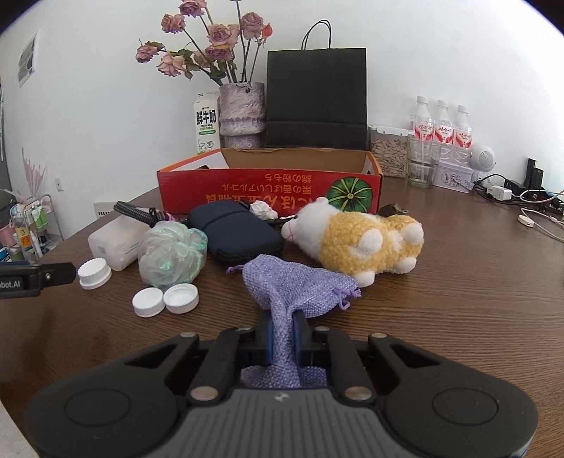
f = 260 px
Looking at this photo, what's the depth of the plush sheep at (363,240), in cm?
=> Estimated at 18.7 centimeters.
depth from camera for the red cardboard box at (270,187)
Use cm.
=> Around 32.3 centimeters.
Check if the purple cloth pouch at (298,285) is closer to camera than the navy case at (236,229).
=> yep
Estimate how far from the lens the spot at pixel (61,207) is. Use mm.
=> 1158 millimeters, roughly.
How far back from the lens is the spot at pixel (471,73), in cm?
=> Depth: 44.5 centimeters.
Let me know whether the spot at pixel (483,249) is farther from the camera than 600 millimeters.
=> nope
